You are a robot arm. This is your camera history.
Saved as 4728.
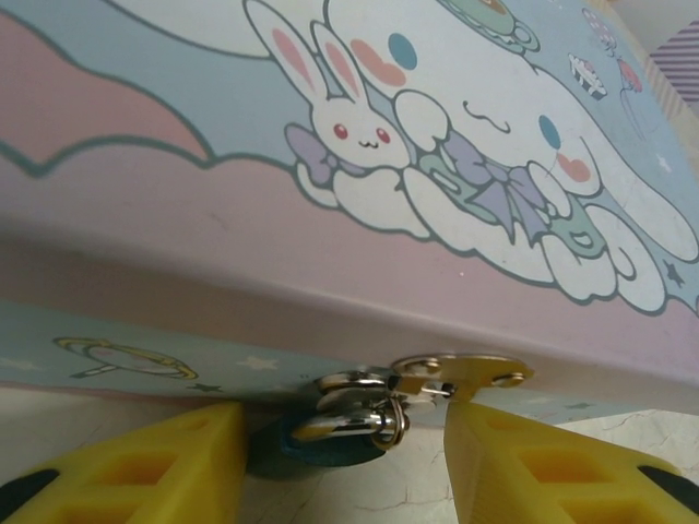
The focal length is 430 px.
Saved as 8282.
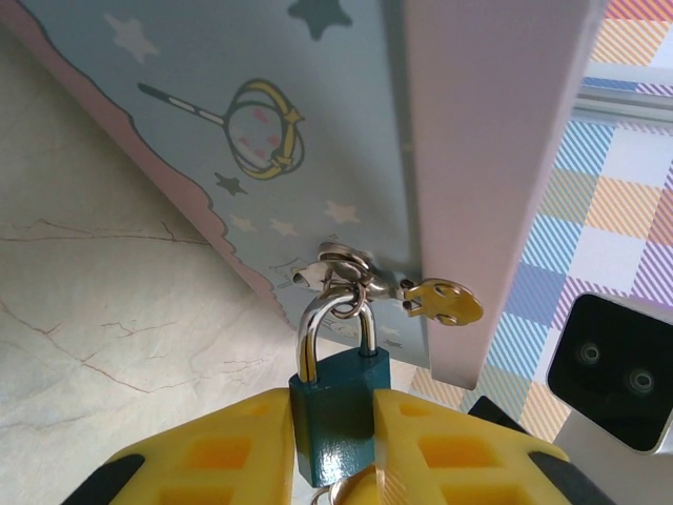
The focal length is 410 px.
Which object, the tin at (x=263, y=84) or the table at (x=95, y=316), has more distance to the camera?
table
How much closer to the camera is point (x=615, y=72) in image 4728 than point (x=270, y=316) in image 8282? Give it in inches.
2.6
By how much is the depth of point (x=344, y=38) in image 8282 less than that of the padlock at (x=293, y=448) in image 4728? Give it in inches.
1.5
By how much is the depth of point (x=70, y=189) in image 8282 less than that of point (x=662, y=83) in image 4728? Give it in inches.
15.6
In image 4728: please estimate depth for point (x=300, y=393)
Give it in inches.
3.3
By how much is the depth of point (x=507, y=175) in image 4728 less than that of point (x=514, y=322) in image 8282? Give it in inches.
23.6
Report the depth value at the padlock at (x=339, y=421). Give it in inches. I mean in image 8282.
3.5
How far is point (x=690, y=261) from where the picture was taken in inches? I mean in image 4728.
3.5
